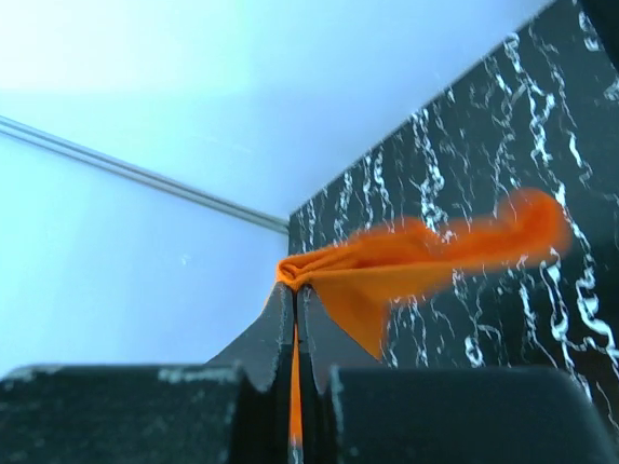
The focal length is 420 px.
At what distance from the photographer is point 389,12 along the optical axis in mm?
718

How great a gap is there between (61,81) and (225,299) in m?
0.605

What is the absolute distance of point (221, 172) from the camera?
3.554 feet

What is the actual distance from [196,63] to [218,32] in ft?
0.274

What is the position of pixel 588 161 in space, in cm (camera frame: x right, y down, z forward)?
(37.2, -9.4, 56.9)

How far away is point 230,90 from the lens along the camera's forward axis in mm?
852

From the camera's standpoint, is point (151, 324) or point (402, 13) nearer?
point (402, 13)

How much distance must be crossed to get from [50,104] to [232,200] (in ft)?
1.614

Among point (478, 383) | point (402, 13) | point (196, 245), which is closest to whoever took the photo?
point (478, 383)

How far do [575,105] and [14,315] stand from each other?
1.036 meters

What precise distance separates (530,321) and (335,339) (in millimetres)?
562

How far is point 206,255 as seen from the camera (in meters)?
1.107

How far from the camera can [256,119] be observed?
92.6 centimetres

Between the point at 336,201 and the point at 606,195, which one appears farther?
the point at 336,201

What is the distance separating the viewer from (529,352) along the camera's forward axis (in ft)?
1.816

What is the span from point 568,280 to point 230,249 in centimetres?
82.1

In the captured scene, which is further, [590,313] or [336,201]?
[336,201]

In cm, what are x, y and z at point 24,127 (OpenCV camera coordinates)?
(-63.8, -23.3, 92.6)

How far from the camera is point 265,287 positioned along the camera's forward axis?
1.170 m

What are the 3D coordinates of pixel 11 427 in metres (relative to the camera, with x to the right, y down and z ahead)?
(-0.023, 0.015, 0.031)

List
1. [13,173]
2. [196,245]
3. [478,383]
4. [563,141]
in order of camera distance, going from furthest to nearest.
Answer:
[196,245] → [13,173] → [563,141] → [478,383]

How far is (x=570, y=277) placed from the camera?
1.771 ft

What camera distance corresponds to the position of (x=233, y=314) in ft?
3.547
